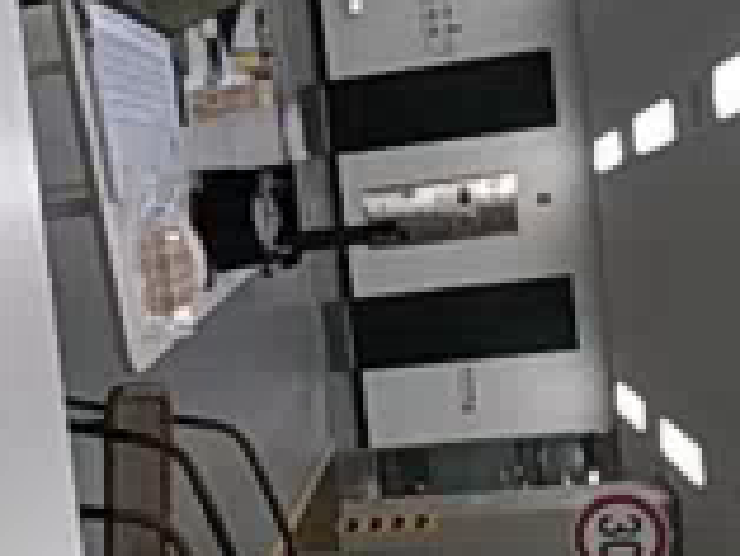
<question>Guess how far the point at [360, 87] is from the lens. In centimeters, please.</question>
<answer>976.3 cm</answer>
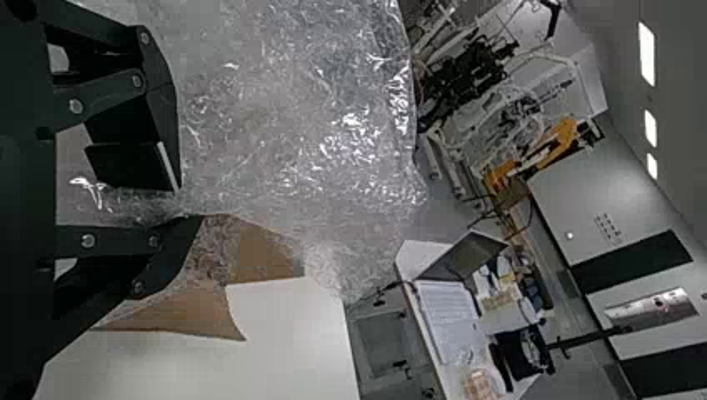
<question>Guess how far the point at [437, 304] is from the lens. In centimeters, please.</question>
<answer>110.5 cm</answer>
